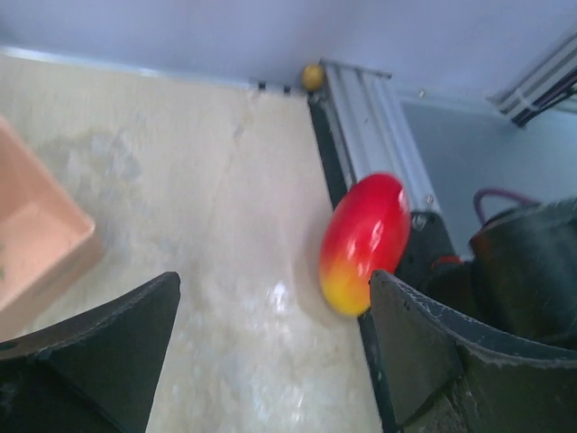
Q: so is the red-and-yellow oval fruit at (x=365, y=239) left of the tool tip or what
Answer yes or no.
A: No
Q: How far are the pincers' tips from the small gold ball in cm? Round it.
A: About 32 centimetres
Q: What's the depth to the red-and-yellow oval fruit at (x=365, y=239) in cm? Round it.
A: About 25 centimetres
